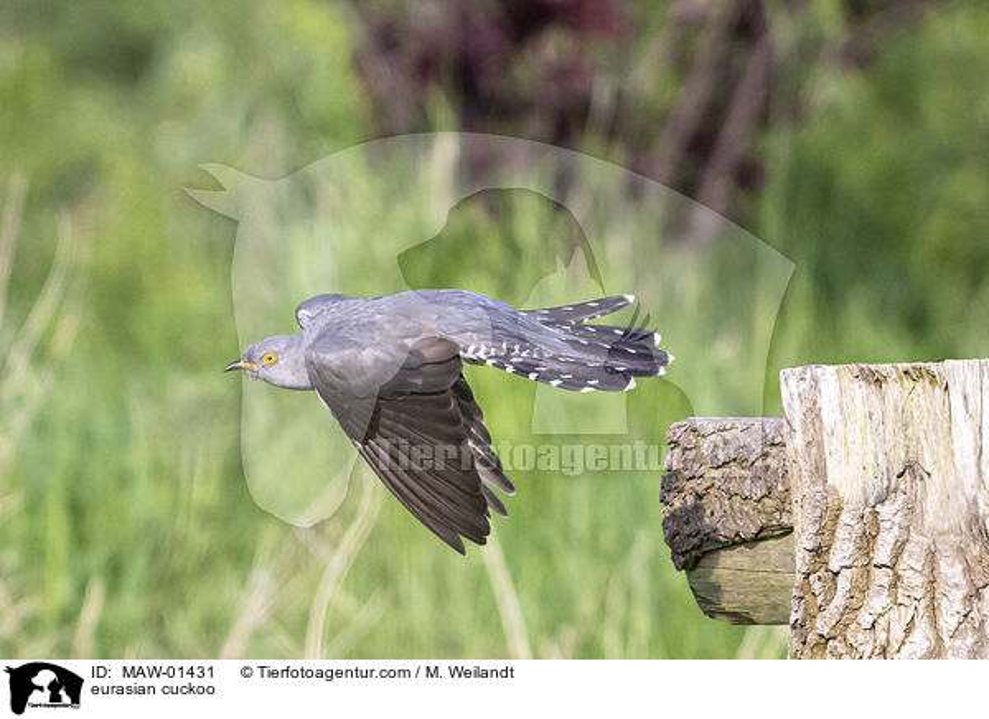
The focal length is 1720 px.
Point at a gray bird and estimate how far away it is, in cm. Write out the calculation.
Position in the image: (429, 383)
Edges: (224, 370), (663, 370)
Span in pixels = 663 - 224 = 439 px
True span ~ 32.3 cm
Distance = focal length * true span / span in pixels = 1720 * 32.3 / 439 = 126.6 cm
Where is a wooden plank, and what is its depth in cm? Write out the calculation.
Position in the image: (731, 516)
Edges: (714, 418), (749, 622)
Span in pixels = sqrt((749 - 714)**2 + (622 - 418)**2) = 207 px
True span ~ 15.7 cm
Distance = focal length * true span / span in pixels = 1720 * 15.7 / 207 = 130.5 cm
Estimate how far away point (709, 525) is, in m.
1.294
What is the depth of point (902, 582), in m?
1.248
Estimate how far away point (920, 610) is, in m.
1.250
